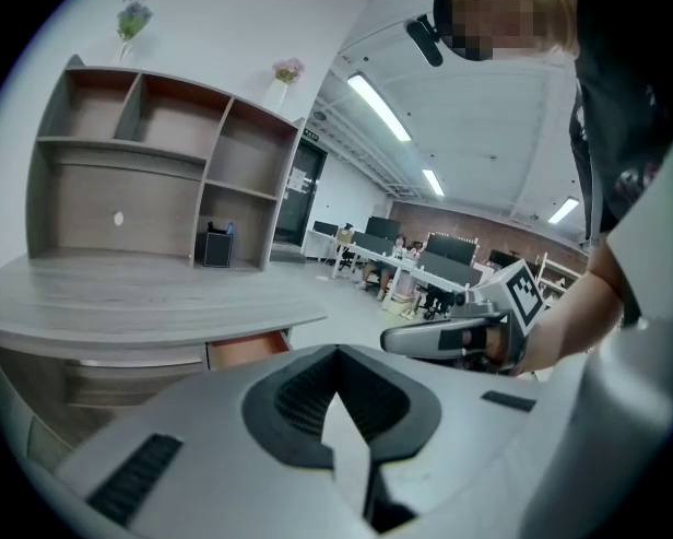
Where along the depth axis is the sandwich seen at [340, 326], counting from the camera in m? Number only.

not visible

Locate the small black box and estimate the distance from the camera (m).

[215, 246], 0.44 metres

